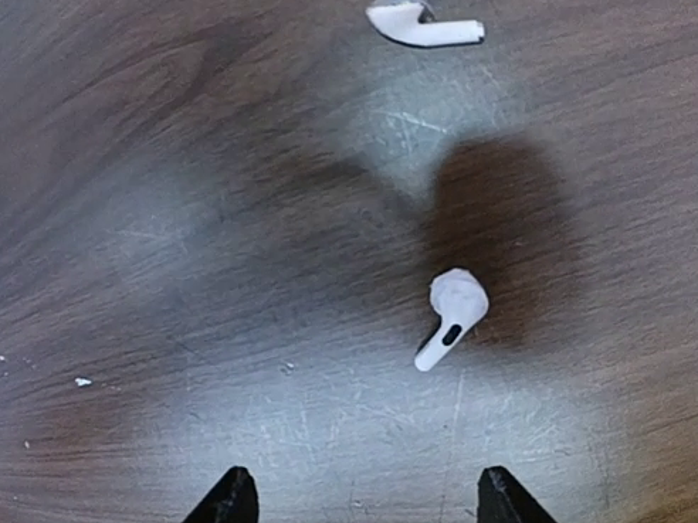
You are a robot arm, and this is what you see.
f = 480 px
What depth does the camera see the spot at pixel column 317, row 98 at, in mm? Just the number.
140
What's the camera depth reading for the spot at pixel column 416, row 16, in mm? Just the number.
124
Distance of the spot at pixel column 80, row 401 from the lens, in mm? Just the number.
186
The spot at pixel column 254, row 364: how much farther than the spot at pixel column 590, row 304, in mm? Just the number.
28
